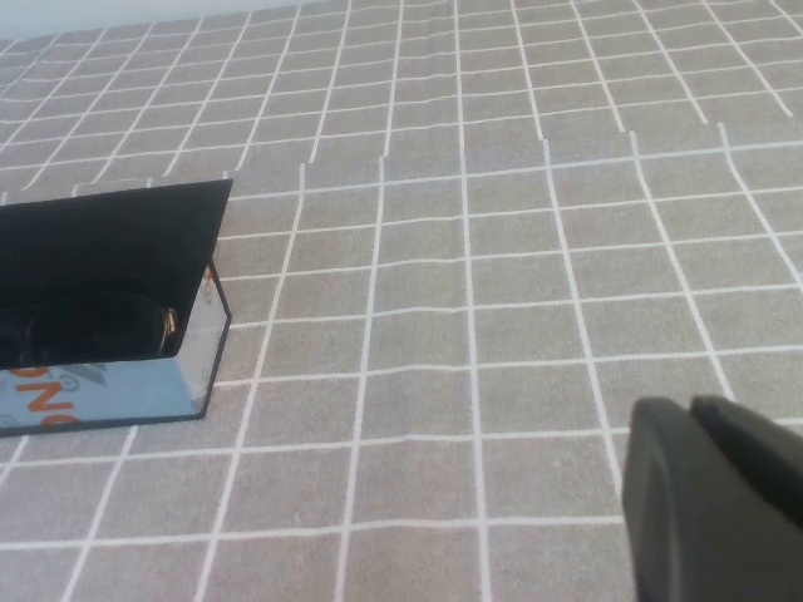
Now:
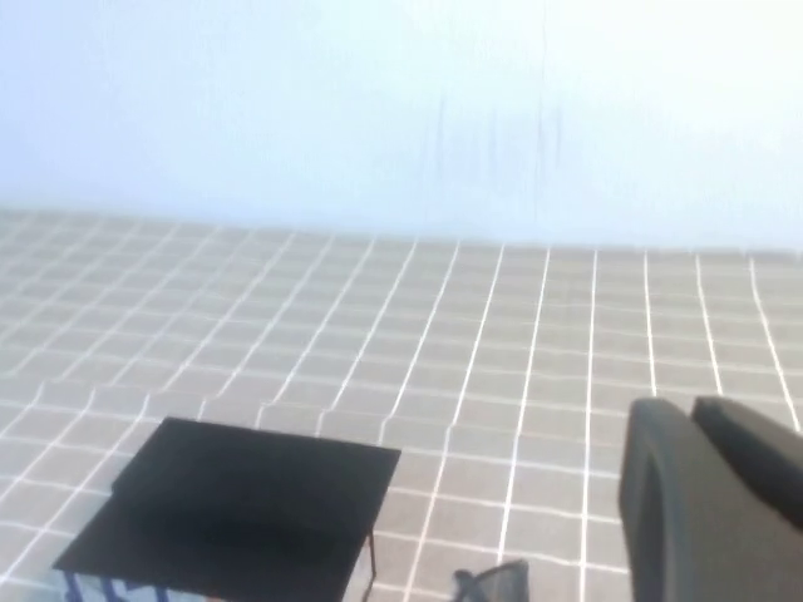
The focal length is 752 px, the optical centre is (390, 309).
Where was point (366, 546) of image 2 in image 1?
[209, 279]
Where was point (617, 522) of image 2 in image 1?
[502, 214]
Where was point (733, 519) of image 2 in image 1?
on the gripper
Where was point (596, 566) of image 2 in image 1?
[483, 258]
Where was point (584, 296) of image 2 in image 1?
[446, 25]
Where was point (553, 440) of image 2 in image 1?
[425, 157]
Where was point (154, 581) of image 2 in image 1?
out of view
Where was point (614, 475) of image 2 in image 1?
[494, 175]
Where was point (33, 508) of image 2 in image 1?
out of view
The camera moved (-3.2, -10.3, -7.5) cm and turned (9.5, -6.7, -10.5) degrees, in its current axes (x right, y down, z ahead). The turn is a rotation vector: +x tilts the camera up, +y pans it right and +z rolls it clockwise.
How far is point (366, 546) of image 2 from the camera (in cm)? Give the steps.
Same point in image 1: (209, 279)
Lens distortion: small
Without the rotation = (209, 279) rotated by (-9.5, 6.7, 10.5) degrees = (296, 379)
Shift in y = 379 - 546 = -167 px
Pixels from centre = 379 - 309 = 70 px
Depth = (focal length · move down - pixels from centre · move ahead) / shift = (752 · (-10.3) - 70 · (-7.5)) / (-167) = (-7745.6 - (-525)) / (-167) = -7220.6 / (-167) = 43.2 cm
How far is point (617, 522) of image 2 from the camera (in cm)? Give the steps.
Same point in image 1: (502, 214)
Lens distortion: small
Without the rotation = (502, 214) rotated by (-9.5, 6.7, 10.5) degrees = (597, 368)
Shift in y = 368 - 522 = -154 px
Pixels from centre = 368 - 309 = 59 px
Depth = (focal length · move down - pixels from centre · move ahead) / shift = (752 · (-10.3) - 59 · (-7.5)) / (-154) = (-7745.6 - (-442.5)) / (-154) = -7303.1 / (-154) = 47.4 cm
